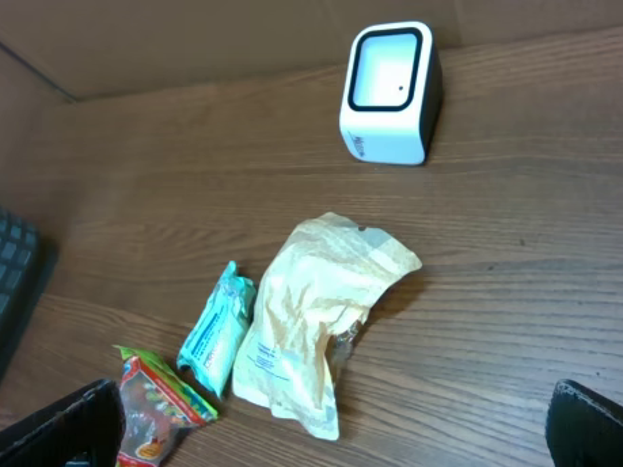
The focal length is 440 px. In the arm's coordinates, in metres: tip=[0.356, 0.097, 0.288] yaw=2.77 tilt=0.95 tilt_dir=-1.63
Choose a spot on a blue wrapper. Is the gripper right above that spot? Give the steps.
Blue wrapper: at (208, 352)
Going straight down, the gripper lands at: (485, 441)
Gap right in the picture ≈ -0.256 m
Gap up in the picture ≈ 0.085 m
Picture right, in the arm's axes = (cos(yaw), sin(yaw)) = (cos(2.77), sin(2.77)) = (-0.932, 0.363)
Picture up, in the arm's axes = (-sin(yaw), cos(yaw)) = (-0.363, -0.932)
Move = gap right × picture right + gap up × picture up = -0.256 × (-0.932, 0.363) + 0.085 × (-0.363, -0.932) = (0.208, -0.172) m
Goal = tip + move = (0.356, 0.097) + (0.208, -0.172) = (0.564, -0.075) m
Length of the move = √(0.208² + (-0.172)²) = 0.270 m
Lined up (within 0.02 m)? 0.270 ≥ 0.02, so no
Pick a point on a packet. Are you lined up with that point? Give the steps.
Packet: at (341, 262)
Going straight down, the gripper lands at: (485, 441)
Gap right in the picture ≈ -0.098 m
Gap up in the picture ≈ 0.147 m
Picture right, in the arm's axes = (cos(yaw), sin(yaw)) = (cos(2.77), sin(2.77)) = (-0.932, 0.363)
Picture up, in the arm's axes = (-sin(yaw), cos(yaw)) = (-0.363, -0.932)
Move = gap right × picture right + gap up × picture up = -0.098 × (-0.932, 0.363) + 0.147 × (-0.363, -0.932) = (0.038, -0.173) m
Goal = tip + move = (0.356, 0.097) + (0.038, -0.173) = (0.394, -0.076) m
Length of the move = √(0.038² + (-0.173)²) = 0.177 m
Lined up (within 0.02 m)? 0.177 ≥ 0.02, so no
